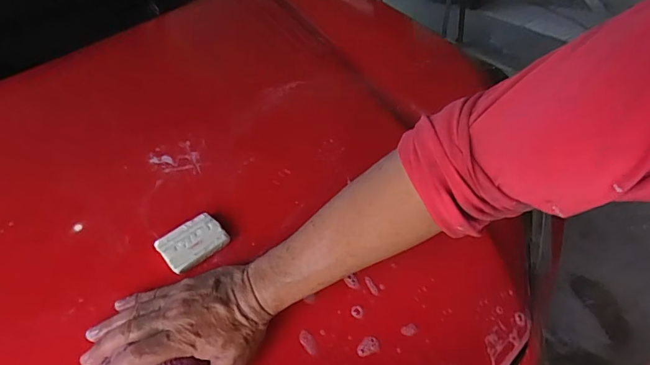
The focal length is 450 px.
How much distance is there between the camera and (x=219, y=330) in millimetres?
415

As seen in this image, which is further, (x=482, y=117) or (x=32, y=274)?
(x=32, y=274)

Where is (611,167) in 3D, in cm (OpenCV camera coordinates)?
(16.7, -0.8, 26.0)

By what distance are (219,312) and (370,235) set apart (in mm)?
166

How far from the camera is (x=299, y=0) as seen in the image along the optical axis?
110.4cm

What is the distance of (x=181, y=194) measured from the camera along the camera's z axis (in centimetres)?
55.4

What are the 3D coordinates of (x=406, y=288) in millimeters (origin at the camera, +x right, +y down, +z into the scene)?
(92, 121, 509)

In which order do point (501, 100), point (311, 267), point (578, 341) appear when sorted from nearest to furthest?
point (501, 100)
point (311, 267)
point (578, 341)

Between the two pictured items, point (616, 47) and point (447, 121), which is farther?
point (447, 121)

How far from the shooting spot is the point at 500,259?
1.826ft

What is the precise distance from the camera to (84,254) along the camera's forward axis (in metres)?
0.502

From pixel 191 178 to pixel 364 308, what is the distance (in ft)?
0.888

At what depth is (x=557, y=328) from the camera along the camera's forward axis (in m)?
1.362

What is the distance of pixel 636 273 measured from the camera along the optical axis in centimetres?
136.5

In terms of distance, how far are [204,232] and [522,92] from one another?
36.2 centimetres

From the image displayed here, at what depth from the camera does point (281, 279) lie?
41.8 centimetres

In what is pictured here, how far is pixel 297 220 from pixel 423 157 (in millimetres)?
253

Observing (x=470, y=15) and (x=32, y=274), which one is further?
(x=470, y=15)

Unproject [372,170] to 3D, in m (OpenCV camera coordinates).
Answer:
(0.040, -0.010, 0.376)

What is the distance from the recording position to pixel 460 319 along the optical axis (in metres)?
0.515

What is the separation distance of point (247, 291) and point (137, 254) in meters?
0.154

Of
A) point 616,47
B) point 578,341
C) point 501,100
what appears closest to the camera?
point 616,47

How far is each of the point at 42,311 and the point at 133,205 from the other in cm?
14.6
